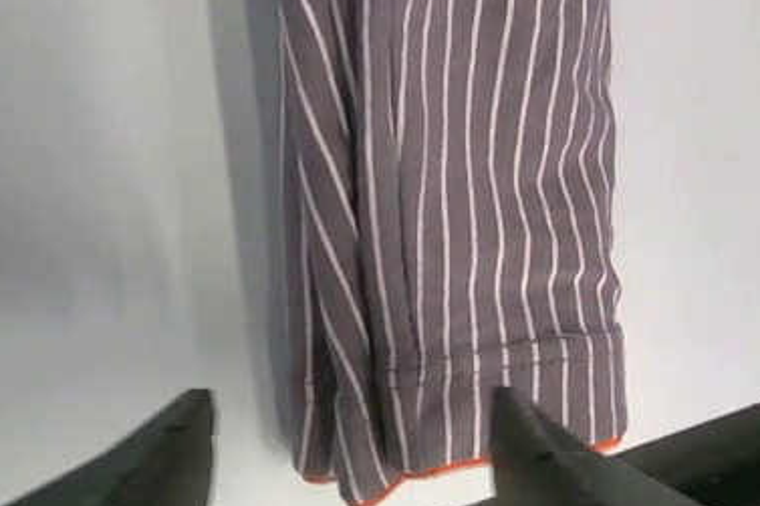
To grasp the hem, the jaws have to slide right.
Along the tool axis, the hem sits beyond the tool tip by 7 millimetres.
